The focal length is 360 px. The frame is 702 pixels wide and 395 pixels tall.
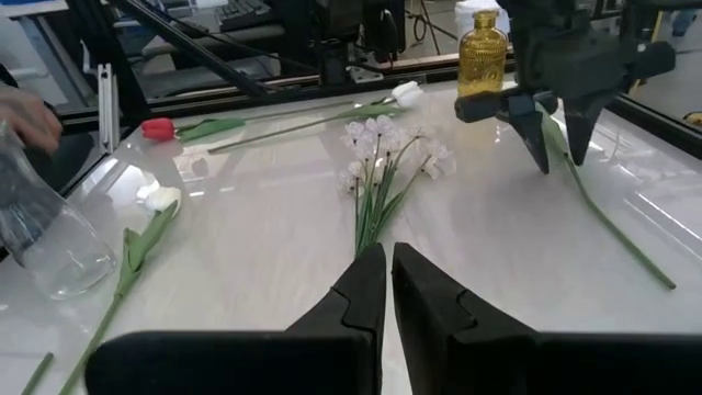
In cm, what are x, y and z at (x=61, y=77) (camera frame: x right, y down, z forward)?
(-185.5, -77.2, 220.2)

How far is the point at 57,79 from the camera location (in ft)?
7.22

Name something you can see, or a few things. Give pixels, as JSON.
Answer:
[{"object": "glass vase", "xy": [44, 247]}]

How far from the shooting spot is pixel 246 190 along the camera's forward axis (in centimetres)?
41.6

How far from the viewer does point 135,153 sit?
54.2 centimetres

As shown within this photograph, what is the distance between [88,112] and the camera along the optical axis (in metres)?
0.66

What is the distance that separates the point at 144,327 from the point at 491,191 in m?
0.33

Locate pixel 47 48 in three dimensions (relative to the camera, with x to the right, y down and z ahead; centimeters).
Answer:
(-186.9, -91.5, 211.8)

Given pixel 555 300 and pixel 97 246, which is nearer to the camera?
pixel 555 300

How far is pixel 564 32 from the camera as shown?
30.5cm

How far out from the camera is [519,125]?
347mm

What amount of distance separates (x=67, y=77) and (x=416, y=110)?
2.62 metres

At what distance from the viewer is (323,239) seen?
0.33 metres

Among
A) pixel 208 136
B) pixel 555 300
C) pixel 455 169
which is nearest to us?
pixel 555 300

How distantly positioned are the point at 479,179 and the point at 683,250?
175 mm

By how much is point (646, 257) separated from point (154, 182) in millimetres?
524

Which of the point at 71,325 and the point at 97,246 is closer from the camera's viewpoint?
the point at 71,325

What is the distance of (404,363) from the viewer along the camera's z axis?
0.732ft
